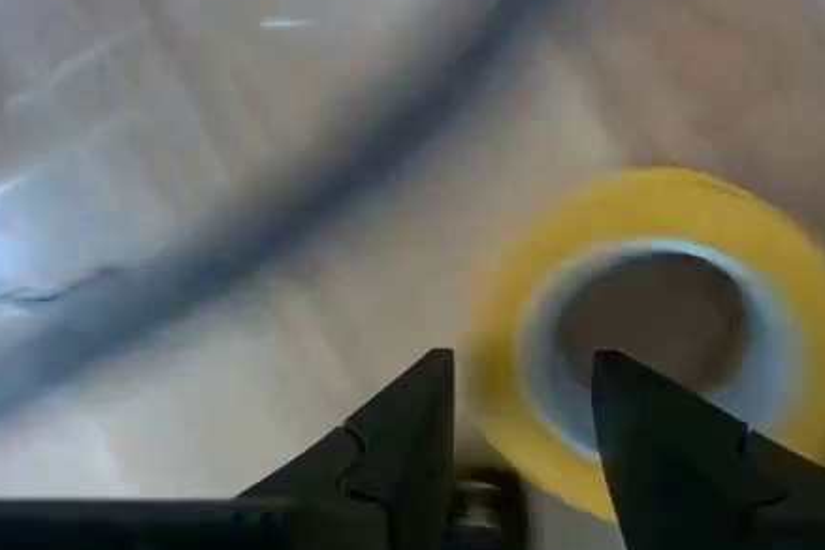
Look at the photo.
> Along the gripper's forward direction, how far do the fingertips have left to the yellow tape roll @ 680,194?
2.1 cm
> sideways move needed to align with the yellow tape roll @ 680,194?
right: 3.0 cm
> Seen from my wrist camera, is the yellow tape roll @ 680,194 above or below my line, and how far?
up: 3.1 cm
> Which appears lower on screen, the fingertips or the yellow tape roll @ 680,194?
the fingertips
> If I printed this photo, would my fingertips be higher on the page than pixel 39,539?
yes
